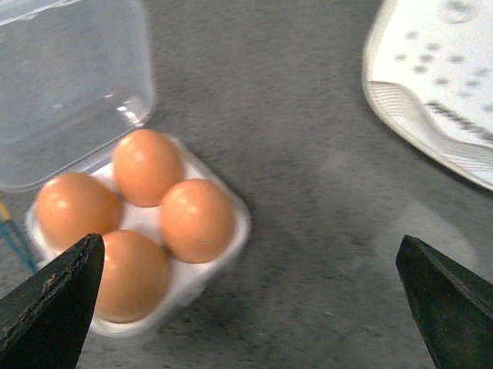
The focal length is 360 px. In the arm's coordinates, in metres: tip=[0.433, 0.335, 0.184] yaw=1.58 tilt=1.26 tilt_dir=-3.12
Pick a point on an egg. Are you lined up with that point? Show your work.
Egg: pixel (146, 161)
Where the gripper would land if lowered straight down: (232, 363)
Gap right in the picture ≈ -0.049 m
Gap up in the picture ≈ 0.090 m
Picture right, in the arm's axes = (cos(yaw), sin(yaw)) = (cos(1.58), sin(1.58)) = (-0.009, 1.000)
Picture up, in the arm's axes = (-sin(yaw), cos(yaw)) = (-1.000, -0.009)
Move = gap right × picture right + gap up × picture up = -0.049 × (-0.009, 1.000) + 0.090 × (-1.000, -0.009) = (-0.090, -0.050) m
Goal = tip + move = (0.433, 0.335) + (-0.090, -0.050) = (0.343, 0.285) m
Distance to move = √((-0.090)² + (-0.050)²) = 0.103 m
Lined up (within 0.02 m)? 0.103 ≥ 0.02, so no
